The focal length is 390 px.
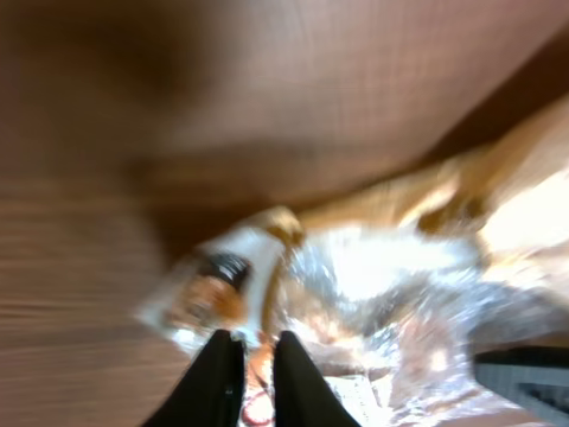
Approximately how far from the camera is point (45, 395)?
0.586 feet

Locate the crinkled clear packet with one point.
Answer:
[366, 279]

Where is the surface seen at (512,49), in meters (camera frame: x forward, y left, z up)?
(0.135, -0.076, 0.055)

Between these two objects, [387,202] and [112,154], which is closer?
[112,154]

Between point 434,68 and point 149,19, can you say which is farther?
point 434,68

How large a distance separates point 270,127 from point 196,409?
0.096m

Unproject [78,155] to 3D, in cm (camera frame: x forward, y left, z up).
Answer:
(12.6, 7.1, 2.0)

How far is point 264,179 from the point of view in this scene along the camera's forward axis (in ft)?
0.468

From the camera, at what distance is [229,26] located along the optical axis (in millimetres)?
116

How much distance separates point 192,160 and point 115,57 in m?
0.041

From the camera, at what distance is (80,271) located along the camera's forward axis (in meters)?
0.148

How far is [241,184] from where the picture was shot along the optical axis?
0.466 ft

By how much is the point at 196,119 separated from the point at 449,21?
0.286 feet

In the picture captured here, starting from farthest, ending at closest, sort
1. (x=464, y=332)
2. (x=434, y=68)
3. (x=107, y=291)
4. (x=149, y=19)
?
(x=464, y=332) → (x=107, y=291) → (x=434, y=68) → (x=149, y=19)

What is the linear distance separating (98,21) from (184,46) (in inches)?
1.01

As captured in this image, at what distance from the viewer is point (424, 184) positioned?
0.499 ft

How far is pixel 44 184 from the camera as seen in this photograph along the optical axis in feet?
0.422

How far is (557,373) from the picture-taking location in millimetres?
135
